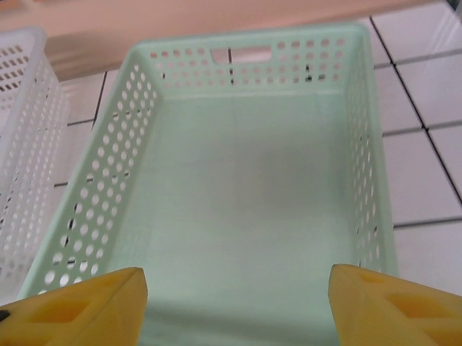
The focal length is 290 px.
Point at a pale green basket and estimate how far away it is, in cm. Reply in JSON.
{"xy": [245, 36], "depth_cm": 29.6}
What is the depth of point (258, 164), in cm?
31.1
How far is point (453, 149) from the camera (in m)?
0.280
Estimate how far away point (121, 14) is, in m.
0.408
